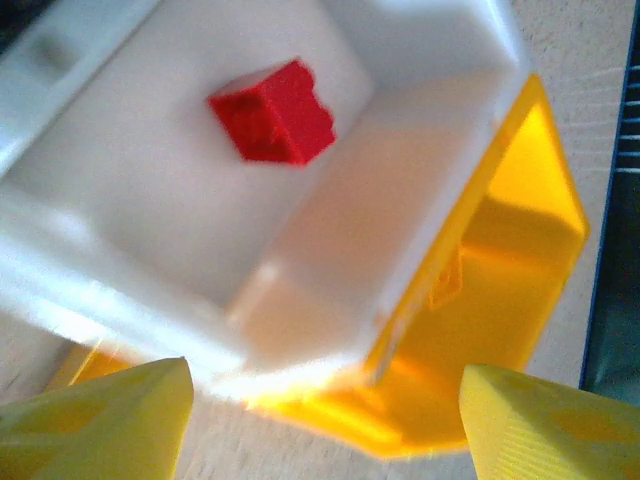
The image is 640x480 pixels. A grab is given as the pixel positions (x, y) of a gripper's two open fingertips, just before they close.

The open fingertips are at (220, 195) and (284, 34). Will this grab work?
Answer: Yes

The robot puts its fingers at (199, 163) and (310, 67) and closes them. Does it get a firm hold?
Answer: Yes

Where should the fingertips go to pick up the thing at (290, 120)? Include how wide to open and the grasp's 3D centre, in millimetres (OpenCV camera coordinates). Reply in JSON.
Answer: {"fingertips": [[200, 46], [307, 179]], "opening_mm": 67, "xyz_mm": [-24, -48, 156]}

